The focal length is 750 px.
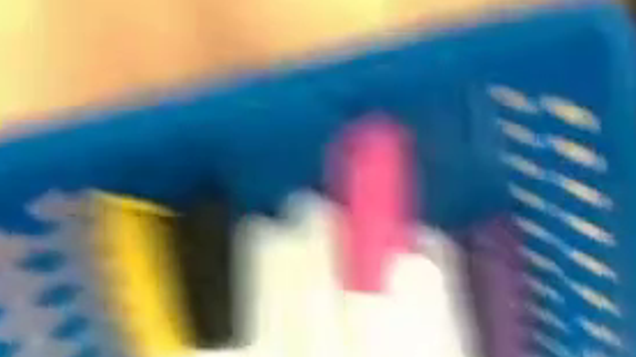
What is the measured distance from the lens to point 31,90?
0.546 feet

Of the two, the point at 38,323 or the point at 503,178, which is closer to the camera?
the point at 38,323

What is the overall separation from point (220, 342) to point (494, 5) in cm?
9.4

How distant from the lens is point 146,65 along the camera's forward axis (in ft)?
0.542

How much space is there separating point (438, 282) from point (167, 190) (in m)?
0.062

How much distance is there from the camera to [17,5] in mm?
163

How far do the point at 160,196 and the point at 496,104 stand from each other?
7.5 cm

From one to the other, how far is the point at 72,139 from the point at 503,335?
10.3 cm

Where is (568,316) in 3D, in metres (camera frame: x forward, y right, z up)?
(0.151, 0.053, -0.029)

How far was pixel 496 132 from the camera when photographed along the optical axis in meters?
0.162

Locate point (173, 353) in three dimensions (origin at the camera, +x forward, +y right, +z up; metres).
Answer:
(0.167, -0.032, -0.039)

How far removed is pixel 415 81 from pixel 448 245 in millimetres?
64

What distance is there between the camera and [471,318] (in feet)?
0.545

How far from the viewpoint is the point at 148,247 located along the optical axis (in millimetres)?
162

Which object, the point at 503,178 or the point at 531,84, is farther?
the point at 503,178

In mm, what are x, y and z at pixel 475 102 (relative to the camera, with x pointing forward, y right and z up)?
(161, 34, 16)

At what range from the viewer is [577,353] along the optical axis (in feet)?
0.498

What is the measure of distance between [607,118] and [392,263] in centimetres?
6.2

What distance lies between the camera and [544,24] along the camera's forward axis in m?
0.107

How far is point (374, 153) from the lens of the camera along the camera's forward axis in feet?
0.519

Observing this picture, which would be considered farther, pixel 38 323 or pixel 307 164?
pixel 307 164
